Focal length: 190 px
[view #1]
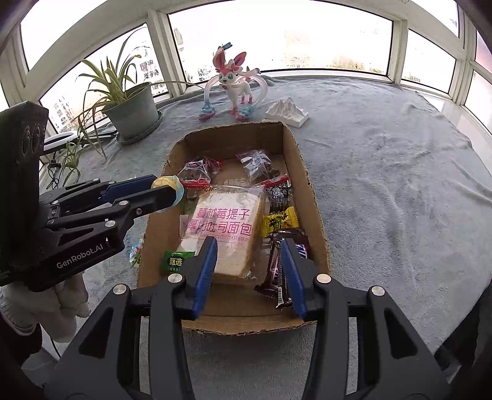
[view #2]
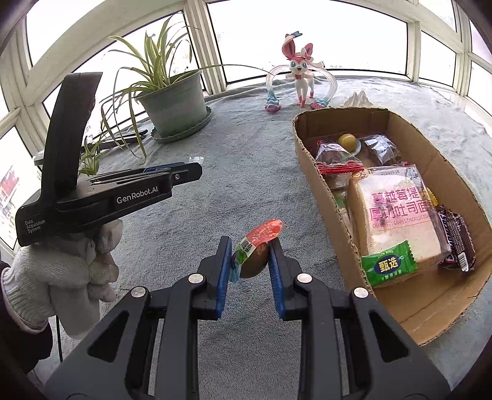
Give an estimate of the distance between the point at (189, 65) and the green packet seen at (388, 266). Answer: 24.5in
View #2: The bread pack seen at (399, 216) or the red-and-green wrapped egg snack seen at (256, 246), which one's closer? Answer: the red-and-green wrapped egg snack
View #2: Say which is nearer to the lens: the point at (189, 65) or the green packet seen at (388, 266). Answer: the green packet seen at (388, 266)
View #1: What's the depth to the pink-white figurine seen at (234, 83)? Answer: 14.3in
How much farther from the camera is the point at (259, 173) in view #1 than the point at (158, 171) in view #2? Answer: 4.5in
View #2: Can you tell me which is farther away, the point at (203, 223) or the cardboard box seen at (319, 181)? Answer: the point at (203, 223)
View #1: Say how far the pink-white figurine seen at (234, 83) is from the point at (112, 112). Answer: 11.8in
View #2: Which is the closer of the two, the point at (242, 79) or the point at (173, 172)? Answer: the point at (173, 172)
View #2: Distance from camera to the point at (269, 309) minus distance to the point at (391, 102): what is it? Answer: -8.6in
